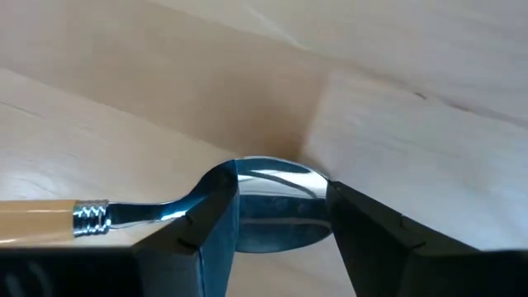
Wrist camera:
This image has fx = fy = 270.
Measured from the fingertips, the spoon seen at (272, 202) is 9mm away.
